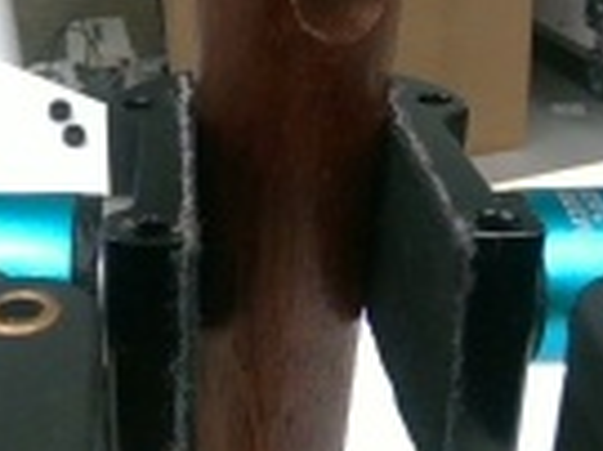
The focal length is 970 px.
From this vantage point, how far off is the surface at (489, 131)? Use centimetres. roughly 219.6 centimetres
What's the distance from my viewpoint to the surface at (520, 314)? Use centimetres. roughly 8.2 centimetres
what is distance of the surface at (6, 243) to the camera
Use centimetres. roughly 8.0 centimetres
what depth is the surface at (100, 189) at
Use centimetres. roughly 17.4 centimetres
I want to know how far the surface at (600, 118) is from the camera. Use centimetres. roughly 230.9 centimetres
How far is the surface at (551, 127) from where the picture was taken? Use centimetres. roughly 228.1 centimetres
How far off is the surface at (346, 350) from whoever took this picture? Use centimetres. roughly 11.2 centimetres
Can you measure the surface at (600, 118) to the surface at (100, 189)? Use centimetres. roughly 226.4 centimetres
